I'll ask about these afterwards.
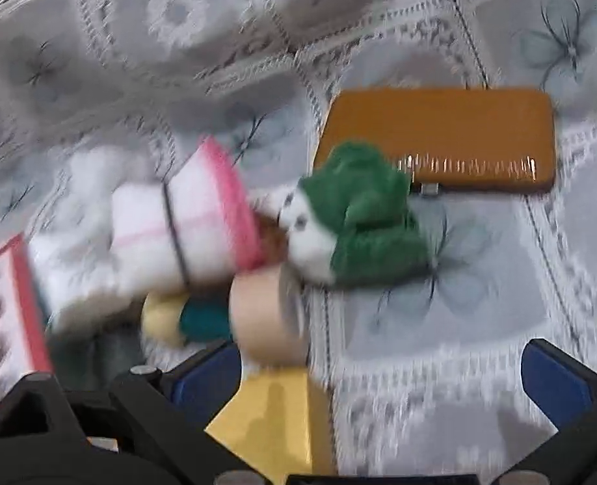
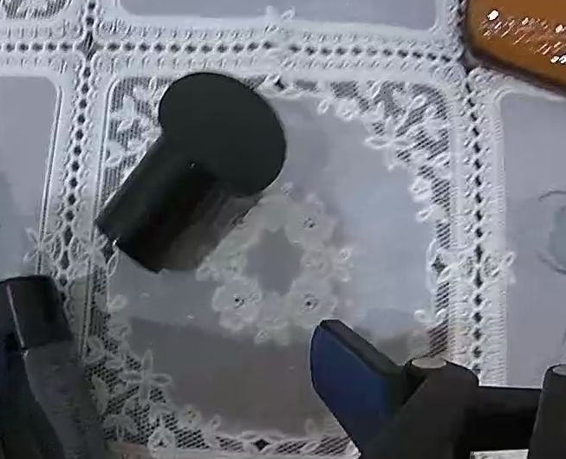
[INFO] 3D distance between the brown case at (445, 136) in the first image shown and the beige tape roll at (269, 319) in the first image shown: 0.158 metres.
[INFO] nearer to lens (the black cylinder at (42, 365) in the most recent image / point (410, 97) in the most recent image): The black cylinder at (42, 365) in the most recent image.
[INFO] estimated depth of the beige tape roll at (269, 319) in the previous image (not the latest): 0.222 metres.
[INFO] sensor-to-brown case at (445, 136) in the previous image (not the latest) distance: 0.287 metres.
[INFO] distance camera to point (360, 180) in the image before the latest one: 0.238 metres.
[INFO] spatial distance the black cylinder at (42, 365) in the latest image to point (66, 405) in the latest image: 0.012 metres.
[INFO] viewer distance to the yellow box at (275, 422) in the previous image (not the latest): 0.199 metres.
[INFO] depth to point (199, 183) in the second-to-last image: 0.244 metres.
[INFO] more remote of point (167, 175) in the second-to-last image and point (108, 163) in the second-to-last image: Point (167, 175) in the second-to-last image.
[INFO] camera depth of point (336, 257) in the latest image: 0.189 metres.
